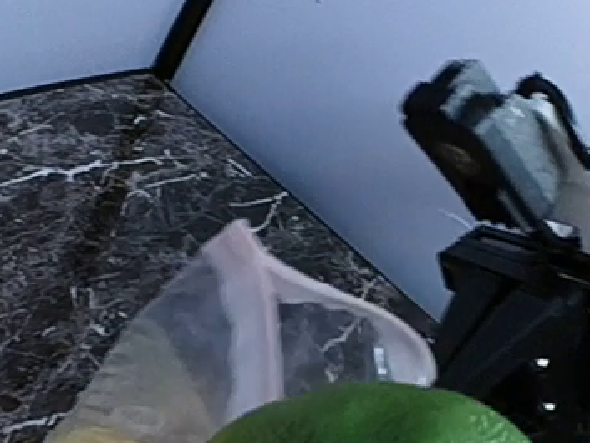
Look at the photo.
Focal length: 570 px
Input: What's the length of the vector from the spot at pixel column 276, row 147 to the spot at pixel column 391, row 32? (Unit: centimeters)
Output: 25.3
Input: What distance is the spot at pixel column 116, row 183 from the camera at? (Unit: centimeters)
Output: 63.8
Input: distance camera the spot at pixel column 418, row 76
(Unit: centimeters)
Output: 75.1
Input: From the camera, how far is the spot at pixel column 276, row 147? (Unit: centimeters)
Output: 88.4
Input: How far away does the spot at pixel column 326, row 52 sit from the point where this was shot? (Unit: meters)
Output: 0.804
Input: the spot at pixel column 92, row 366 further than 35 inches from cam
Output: No.
